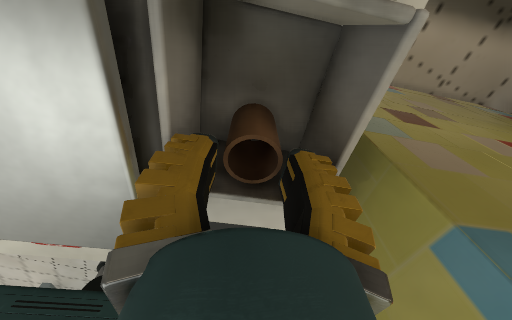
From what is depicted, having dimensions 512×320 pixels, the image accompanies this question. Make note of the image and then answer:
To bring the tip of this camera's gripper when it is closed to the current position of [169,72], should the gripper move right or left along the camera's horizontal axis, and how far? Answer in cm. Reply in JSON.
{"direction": "left", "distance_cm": 3.7}

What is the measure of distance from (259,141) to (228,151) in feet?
0.208

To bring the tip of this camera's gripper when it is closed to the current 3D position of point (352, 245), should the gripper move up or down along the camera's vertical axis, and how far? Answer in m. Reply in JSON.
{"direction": "down", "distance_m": 0.024}

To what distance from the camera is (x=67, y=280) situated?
2278 millimetres

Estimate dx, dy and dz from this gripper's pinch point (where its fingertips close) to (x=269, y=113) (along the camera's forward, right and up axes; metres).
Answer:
(0.042, 0.015, 0.046)

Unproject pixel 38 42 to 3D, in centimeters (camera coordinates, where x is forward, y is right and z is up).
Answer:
(7.0, -7.9, 4.3)

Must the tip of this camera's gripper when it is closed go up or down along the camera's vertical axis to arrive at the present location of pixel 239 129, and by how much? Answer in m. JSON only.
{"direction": "up", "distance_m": 0.028}

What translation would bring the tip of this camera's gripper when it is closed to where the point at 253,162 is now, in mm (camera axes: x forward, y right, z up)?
(38, 1, 5)

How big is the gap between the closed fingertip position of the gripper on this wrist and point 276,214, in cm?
8.8

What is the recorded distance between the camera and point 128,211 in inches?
2.41

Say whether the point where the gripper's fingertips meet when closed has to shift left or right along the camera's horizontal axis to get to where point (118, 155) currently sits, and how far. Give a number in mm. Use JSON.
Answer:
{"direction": "left", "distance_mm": 67}

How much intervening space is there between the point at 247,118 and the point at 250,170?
0.039 m

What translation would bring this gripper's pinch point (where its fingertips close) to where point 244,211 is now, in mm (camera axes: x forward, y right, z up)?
(68, -8, -43)

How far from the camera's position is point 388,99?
0.681 meters

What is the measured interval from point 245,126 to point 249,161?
0.037 metres

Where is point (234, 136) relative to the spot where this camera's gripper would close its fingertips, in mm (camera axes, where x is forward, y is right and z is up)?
(5, -11, 22)

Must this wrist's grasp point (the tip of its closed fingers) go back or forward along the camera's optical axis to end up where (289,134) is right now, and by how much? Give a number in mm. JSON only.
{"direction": "forward", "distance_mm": 64}

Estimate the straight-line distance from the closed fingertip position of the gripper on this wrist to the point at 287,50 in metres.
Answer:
0.096

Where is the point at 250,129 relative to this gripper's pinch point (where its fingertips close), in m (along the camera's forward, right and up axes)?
(0.005, 0.000, 0.027)

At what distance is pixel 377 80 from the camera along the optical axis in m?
0.092
